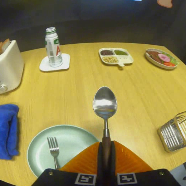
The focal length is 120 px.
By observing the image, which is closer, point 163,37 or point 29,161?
point 29,161

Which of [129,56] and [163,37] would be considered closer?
[129,56]

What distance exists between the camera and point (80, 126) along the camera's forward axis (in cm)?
30.5

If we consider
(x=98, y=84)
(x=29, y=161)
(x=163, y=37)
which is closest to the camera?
(x=29, y=161)

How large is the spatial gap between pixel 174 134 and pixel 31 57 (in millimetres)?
733

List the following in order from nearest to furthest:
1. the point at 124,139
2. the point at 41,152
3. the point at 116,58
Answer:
the point at 41,152 → the point at 124,139 → the point at 116,58

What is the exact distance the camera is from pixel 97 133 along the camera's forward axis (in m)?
0.293

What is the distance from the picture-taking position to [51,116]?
0.321 meters

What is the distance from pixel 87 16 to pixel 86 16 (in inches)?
0.40

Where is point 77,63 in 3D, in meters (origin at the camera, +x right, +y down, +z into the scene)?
(-0.073, -0.154, 0.518)

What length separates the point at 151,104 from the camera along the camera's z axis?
0.360 metres

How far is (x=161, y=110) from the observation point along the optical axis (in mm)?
344

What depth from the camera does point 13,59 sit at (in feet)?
1.102

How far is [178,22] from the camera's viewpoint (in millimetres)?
547

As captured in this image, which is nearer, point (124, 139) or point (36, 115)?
point (124, 139)

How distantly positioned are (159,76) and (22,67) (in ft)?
2.065

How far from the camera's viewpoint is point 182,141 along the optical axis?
20.5 cm

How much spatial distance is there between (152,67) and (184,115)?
1.041 ft

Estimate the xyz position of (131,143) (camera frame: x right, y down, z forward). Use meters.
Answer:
(0.098, 0.152, 0.268)

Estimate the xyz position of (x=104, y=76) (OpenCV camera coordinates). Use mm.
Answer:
(46, -74, 457)

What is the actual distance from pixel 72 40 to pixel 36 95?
0.469 metres

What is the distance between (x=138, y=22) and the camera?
1.924 feet

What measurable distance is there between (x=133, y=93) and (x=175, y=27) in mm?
785
